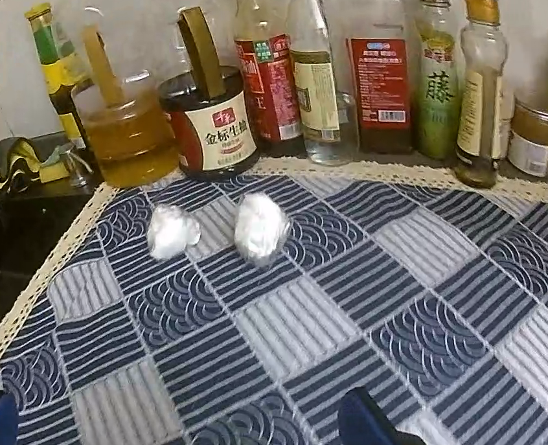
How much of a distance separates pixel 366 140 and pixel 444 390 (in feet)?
0.983

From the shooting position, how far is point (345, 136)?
43.3 cm

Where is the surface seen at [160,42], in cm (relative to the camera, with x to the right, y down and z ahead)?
(-11.5, -20.9, 40.8)

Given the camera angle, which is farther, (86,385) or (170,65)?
(170,65)

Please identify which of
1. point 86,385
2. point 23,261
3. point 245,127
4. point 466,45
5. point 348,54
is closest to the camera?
point 86,385

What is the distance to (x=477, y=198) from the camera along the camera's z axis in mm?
384

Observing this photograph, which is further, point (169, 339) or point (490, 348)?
point (169, 339)

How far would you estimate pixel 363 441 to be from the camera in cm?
9.5

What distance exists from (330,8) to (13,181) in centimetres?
53.5

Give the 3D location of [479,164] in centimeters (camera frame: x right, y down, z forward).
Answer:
(22.0, -6.7, 37.9)

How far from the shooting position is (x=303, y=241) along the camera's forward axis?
14.49 inches

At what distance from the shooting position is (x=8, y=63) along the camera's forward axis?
528mm

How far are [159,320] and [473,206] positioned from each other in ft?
1.073

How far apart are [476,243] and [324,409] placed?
20.9cm

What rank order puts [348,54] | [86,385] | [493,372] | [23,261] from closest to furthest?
[493,372] → [86,385] → [348,54] → [23,261]

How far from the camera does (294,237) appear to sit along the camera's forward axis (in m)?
0.374

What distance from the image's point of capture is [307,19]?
365mm

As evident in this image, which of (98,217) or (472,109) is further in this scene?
(98,217)

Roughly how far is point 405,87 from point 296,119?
135mm

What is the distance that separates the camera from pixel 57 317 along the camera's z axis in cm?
33.2

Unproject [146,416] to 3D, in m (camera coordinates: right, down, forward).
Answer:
(-0.086, 0.137, 0.247)

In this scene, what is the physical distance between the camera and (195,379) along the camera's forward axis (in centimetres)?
26.9

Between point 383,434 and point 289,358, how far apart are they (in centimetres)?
19.4
